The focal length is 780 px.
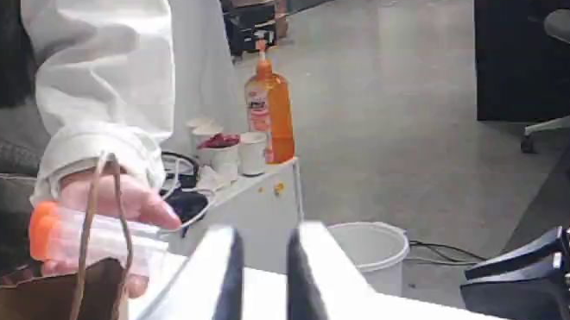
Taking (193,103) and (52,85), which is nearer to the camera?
(52,85)

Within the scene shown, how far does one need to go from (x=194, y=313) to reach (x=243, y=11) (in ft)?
18.426

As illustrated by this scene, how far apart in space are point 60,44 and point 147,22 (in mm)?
79

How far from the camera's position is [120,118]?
66.0 centimetres

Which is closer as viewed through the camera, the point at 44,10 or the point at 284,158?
the point at 44,10

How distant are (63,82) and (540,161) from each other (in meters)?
2.811

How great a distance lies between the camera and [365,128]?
3.820 meters

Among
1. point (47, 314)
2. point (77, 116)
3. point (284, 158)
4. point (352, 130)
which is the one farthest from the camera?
point (352, 130)

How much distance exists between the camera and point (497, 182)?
3053 millimetres

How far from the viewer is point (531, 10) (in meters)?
3.303

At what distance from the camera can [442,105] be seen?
13.367 feet

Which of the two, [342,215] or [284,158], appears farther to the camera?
[342,215]

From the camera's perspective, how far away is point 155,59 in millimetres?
692

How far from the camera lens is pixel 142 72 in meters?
0.679

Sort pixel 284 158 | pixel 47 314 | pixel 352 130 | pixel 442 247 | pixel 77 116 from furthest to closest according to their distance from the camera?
pixel 352 130
pixel 442 247
pixel 284 158
pixel 77 116
pixel 47 314

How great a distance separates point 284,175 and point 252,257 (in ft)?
0.693

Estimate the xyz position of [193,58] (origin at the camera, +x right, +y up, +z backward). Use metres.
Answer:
(-0.218, 0.243, -1.837)

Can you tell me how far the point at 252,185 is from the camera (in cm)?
169.4

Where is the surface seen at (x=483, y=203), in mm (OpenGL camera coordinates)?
(717, -156, -2880)

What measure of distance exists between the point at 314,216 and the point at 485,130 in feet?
3.716

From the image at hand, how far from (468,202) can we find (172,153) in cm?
152.6

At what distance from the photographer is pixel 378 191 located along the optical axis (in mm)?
3095

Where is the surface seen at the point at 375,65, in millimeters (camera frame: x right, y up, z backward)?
(587, 618, -5044)
